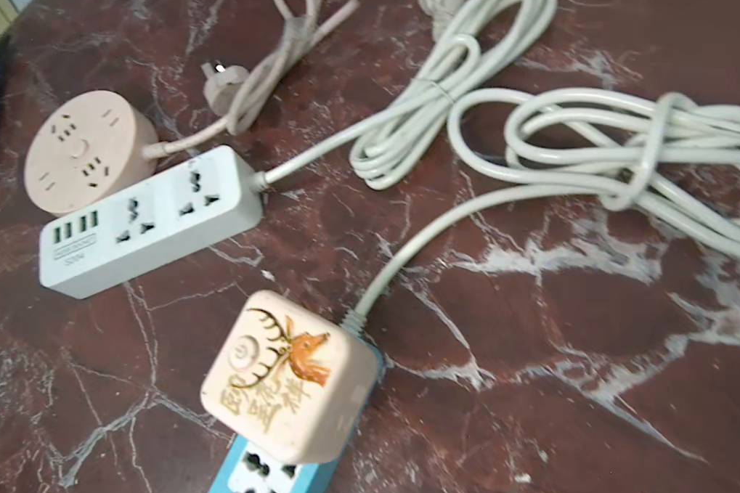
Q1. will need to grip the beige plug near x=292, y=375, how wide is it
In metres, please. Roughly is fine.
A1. 0.07m.

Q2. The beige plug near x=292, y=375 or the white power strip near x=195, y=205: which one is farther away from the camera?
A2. The white power strip.

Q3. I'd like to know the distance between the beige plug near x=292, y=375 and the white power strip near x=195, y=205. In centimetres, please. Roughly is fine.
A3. 16cm.

